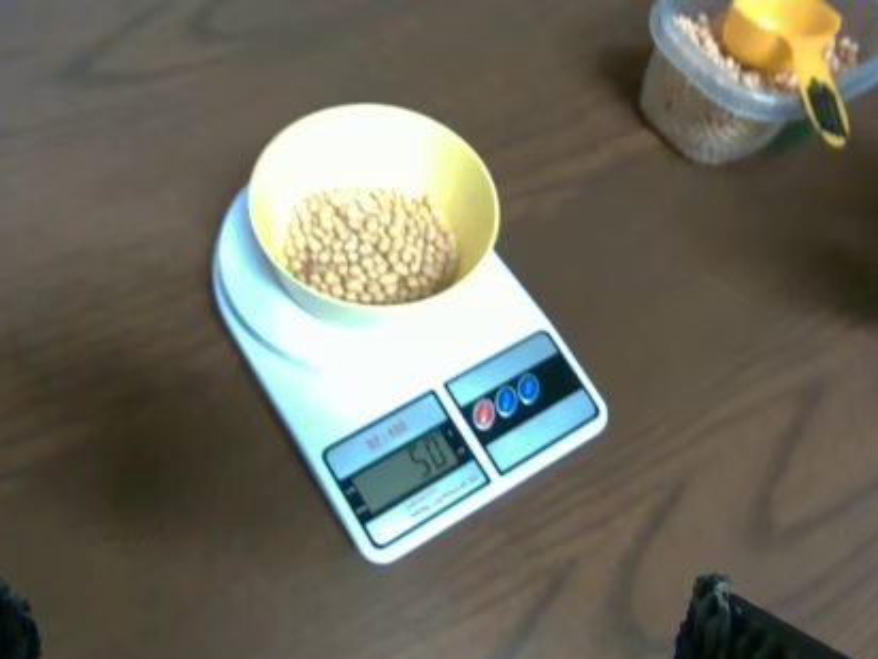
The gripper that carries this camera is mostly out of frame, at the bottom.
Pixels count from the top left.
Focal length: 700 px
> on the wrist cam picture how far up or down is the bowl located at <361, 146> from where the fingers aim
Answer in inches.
Should be 1.0 inches up.
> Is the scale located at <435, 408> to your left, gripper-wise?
no
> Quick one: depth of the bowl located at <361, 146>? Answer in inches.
About 14.3 inches from the camera.
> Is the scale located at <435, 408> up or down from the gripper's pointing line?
Go down.
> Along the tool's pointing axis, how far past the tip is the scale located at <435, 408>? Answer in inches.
9.5 inches ahead.
